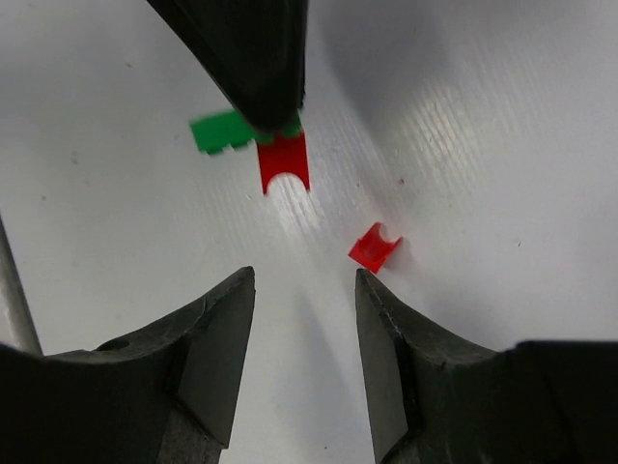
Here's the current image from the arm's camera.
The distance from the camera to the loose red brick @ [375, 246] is 0.20m.
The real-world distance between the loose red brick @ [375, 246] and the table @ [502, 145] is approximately 0.08m.
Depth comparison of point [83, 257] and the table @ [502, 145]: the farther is point [83, 257].
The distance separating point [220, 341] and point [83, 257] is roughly 0.21m.
